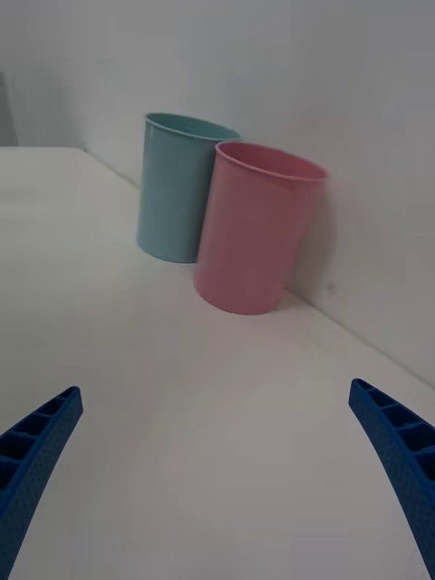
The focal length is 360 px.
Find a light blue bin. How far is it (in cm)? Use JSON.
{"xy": [177, 192], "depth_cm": 57.7}
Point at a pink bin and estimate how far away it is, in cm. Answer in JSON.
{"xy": [256, 229], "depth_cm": 49.1}
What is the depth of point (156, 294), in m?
0.561
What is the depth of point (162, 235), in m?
0.627
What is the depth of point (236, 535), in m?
0.302
